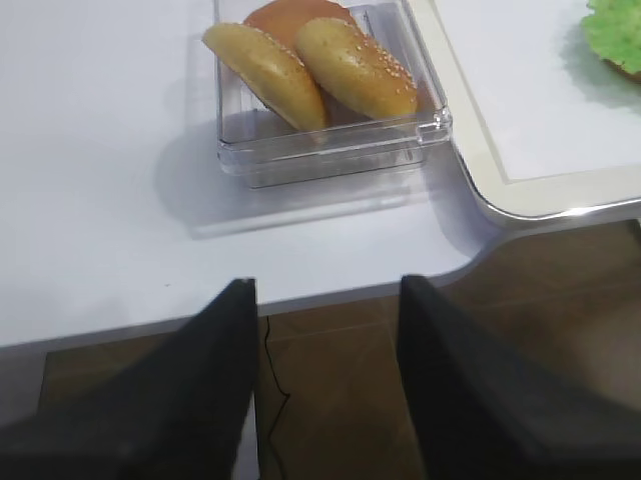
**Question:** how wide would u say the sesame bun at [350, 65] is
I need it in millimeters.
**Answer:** ~43 millimeters

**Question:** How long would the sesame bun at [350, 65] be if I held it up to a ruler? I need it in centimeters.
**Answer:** ~8.2 centimeters

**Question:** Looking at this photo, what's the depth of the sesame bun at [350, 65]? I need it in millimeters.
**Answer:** ~283 millimeters

